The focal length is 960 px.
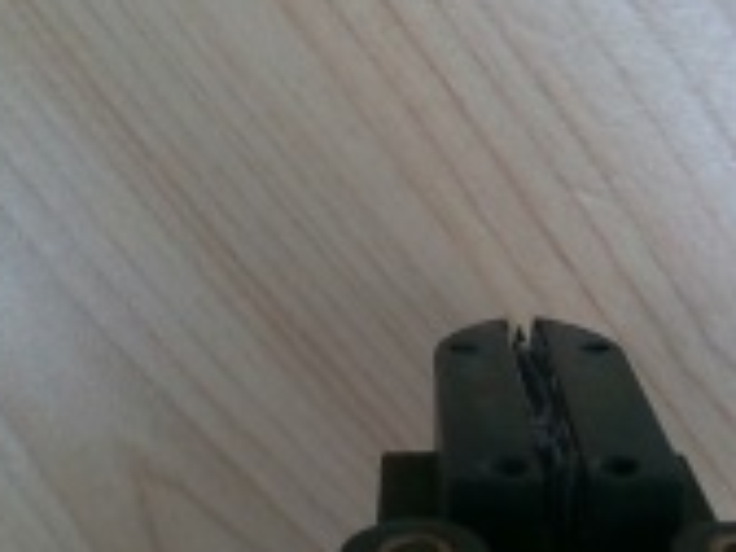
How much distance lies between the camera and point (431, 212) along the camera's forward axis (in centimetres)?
12.9

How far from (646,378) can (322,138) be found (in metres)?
0.054

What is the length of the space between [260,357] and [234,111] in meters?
0.034

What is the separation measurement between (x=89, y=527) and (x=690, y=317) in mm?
91

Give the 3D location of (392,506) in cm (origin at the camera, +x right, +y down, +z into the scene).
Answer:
(0.2, 2.2, 9.1)

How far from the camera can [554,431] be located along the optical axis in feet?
0.295

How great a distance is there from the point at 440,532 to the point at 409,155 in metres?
0.066

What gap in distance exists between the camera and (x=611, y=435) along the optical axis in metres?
0.083

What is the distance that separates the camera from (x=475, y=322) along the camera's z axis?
0.129m

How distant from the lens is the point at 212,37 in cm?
13.2

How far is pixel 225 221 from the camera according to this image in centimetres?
13.4

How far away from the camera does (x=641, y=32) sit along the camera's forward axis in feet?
0.404

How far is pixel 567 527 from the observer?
0.264 ft

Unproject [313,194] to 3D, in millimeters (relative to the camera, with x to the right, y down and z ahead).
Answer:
(-7, -11, 132)

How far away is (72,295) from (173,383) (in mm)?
19

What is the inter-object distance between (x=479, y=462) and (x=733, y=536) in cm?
2.2

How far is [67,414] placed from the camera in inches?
5.50

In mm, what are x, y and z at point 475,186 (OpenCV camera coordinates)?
(15, -12, 128)
